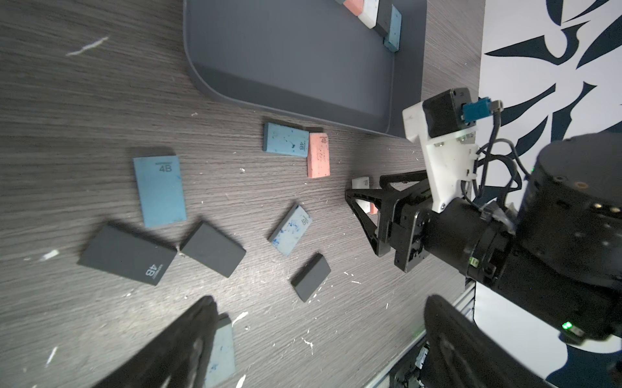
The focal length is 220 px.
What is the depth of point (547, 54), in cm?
48.5
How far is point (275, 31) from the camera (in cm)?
19.5
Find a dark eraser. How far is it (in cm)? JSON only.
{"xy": [311, 280], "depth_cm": 23.7}
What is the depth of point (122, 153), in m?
0.140
